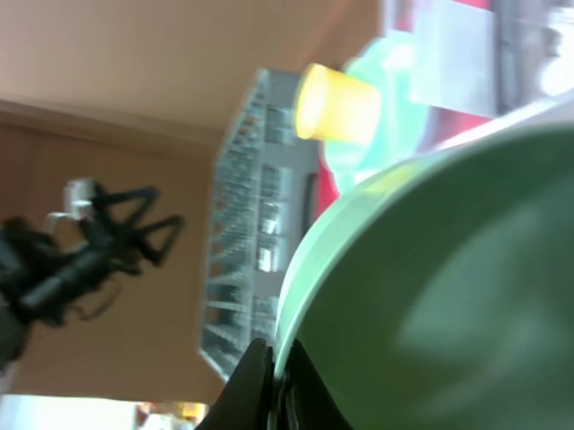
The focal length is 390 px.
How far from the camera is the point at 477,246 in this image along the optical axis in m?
0.13

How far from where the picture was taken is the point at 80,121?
1085mm

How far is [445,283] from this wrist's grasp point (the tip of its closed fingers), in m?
0.07

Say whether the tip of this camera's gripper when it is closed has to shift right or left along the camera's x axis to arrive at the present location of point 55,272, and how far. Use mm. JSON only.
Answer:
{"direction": "left", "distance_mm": 273}

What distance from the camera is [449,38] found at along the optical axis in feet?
0.83

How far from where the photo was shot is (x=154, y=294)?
1041mm

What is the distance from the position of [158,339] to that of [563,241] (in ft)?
3.43

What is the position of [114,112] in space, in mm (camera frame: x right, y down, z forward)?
(-482, -285, 1061)

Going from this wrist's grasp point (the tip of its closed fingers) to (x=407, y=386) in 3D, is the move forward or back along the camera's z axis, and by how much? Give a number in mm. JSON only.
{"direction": "forward", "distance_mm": 44}

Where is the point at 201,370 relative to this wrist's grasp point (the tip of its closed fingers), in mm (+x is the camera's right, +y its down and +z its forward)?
(-227, 384, 938)

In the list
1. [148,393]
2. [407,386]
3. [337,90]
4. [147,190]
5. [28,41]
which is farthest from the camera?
[148,393]

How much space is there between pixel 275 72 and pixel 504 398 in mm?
535

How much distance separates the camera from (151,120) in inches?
42.56

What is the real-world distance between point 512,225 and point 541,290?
0.086 feet

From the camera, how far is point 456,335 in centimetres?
13.9

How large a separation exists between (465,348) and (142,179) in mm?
1079

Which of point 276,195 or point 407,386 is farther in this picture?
point 276,195

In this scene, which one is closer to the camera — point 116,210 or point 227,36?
point 116,210

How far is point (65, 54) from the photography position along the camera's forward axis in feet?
2.69

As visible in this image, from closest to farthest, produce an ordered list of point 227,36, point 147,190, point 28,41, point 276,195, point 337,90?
point 337,90 → point 147,190 → point 276,195 → point 227,36 → point 28,41

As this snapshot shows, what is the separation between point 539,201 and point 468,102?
0.483 ft

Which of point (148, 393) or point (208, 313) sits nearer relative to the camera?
point (208, 313)

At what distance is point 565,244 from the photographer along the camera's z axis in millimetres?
123

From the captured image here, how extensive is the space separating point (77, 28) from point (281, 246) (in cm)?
60.5

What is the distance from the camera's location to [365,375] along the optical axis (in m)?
0.13

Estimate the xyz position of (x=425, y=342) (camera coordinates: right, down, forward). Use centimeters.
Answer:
(4.9, 4.6, 14.0)

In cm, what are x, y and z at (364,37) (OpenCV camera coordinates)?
(10.1, -23.3, 51.0)
